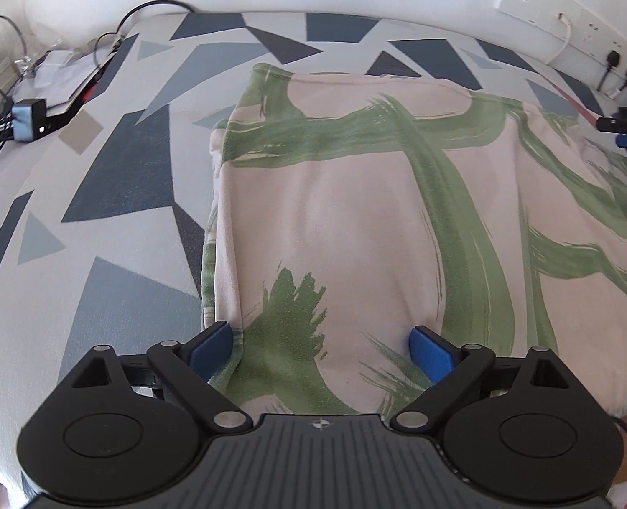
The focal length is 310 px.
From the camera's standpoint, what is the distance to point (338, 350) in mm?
144

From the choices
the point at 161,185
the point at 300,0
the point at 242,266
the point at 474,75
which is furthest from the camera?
the point at 300,0

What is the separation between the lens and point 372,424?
0.200ft

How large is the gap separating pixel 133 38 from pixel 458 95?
1.504ft

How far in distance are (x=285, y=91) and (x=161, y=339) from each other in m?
0.203

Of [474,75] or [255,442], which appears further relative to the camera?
[474,75]

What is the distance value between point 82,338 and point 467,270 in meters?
0.249

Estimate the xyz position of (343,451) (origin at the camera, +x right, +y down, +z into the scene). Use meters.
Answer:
(0.006, 0.040, 0.053)

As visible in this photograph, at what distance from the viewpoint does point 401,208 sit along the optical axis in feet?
0.579

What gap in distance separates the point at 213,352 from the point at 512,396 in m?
0.107

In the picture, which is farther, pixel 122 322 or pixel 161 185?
pixel 161 185

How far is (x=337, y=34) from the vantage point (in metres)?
0.324

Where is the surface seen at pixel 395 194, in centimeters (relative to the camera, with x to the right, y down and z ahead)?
(5.0, -3.7, 18.1)

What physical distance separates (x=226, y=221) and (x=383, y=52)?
29.3 cm

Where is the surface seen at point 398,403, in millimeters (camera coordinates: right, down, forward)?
(41, 73, 136)

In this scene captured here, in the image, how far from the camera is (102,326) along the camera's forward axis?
0.165 metres

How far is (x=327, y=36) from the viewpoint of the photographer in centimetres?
32.0

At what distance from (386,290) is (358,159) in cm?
8.7

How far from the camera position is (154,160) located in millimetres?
226

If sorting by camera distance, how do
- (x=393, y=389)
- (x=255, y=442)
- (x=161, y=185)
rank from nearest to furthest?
(x=255, y=442) → (x=393, y=389) → (x=161, y=185)

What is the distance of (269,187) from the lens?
182 millimetres

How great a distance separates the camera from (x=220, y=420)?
0.061 m

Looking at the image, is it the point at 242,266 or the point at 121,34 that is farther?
the point at 121,34
